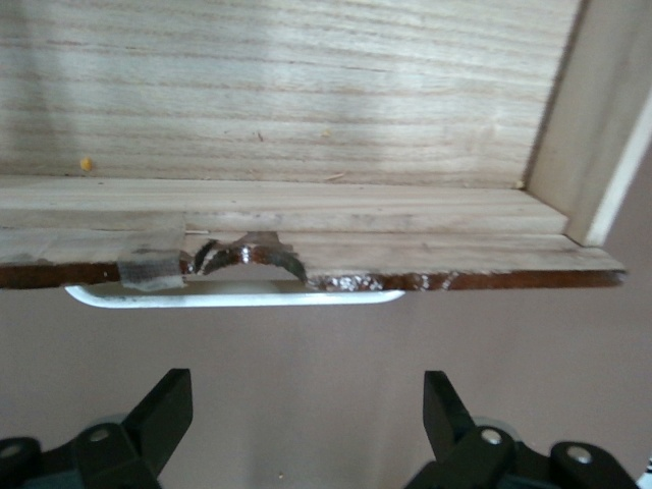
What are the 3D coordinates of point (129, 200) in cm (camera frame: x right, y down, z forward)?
(-8.4, -2.1, 16.5)

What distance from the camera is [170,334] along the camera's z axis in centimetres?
33.6

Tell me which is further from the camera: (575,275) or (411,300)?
(411,300)

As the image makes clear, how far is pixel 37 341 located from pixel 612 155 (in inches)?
16.04

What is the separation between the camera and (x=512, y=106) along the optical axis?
0.198 meters

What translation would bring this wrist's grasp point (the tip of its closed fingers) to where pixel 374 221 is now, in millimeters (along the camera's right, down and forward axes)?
(31, -74, 13)

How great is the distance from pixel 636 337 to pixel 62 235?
0.531m

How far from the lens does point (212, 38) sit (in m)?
0.165

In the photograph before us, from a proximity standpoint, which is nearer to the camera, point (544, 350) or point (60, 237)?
point (60, 237)

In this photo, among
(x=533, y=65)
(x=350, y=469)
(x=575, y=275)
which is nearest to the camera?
(x=575, y=275)

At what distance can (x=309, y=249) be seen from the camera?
0.159m

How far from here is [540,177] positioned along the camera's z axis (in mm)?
206

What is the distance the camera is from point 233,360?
356 mm

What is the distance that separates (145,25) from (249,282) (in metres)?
0.118

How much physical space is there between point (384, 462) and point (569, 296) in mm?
265

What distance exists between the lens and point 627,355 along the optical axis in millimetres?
438

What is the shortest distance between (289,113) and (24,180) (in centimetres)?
12.1

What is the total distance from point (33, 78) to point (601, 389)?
57.5 cm

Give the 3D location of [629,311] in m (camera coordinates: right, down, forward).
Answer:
(0.319, 0.066, 0.416)

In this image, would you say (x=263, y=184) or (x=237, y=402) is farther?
(x=237, y=402)

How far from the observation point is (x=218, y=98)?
0.176 meters

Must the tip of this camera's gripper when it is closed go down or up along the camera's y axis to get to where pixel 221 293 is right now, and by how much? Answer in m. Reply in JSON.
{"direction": "up", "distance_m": 0.040}

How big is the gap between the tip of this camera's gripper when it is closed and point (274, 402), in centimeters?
23.8

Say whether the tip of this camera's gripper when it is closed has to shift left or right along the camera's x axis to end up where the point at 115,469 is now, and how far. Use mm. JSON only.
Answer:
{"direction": "left", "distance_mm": 38}

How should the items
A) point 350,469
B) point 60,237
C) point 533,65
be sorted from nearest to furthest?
point 60,237
point 533,65
point 350,469

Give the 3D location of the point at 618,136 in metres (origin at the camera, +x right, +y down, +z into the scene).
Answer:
(0.121, -0.047, 0.163)

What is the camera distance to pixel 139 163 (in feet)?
0.594
